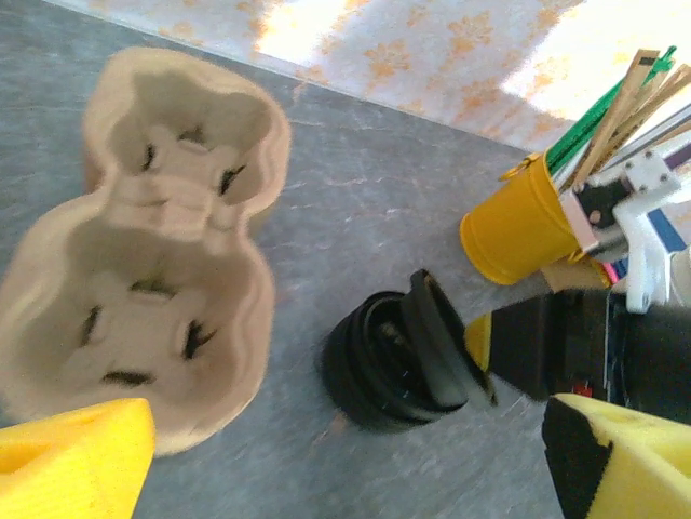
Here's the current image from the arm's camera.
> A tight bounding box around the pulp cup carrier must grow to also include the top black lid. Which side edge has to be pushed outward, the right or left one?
Right
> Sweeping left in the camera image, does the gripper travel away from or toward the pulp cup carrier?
Toward
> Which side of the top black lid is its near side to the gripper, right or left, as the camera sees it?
Left
